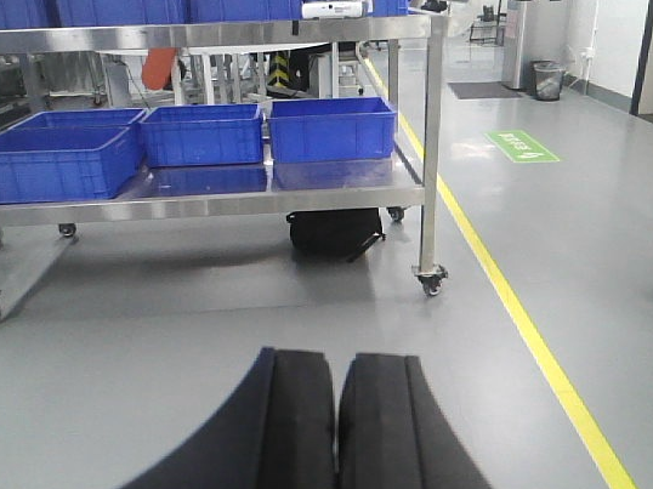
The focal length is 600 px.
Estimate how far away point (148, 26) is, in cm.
152.0
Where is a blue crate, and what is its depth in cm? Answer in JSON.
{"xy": [327, 130], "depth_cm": 209.4}
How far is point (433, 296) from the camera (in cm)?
198.6
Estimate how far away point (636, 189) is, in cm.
290.5
